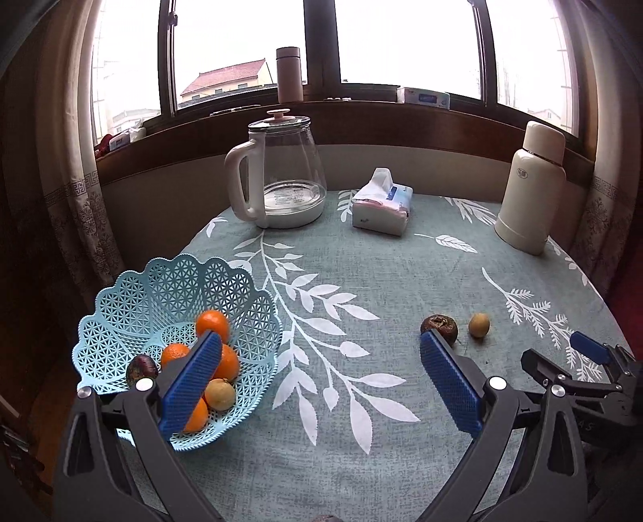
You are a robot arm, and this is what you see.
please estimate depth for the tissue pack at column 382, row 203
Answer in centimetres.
About 39.1 cm
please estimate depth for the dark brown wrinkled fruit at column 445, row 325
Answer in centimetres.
About 22.4 cm
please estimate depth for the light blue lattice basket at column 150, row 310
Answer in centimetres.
About 23.9 cm
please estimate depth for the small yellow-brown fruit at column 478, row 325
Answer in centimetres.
About 22.1 cm
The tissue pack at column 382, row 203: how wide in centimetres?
About 9.8 cm
